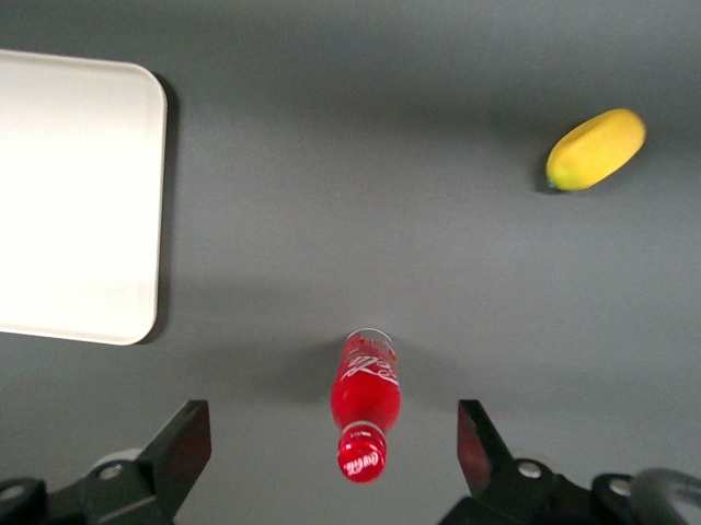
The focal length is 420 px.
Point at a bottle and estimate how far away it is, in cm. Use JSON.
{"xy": [366, 398], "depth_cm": 27.7}
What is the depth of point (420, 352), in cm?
41.6
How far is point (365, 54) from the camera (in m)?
0.385
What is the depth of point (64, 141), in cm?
40.0
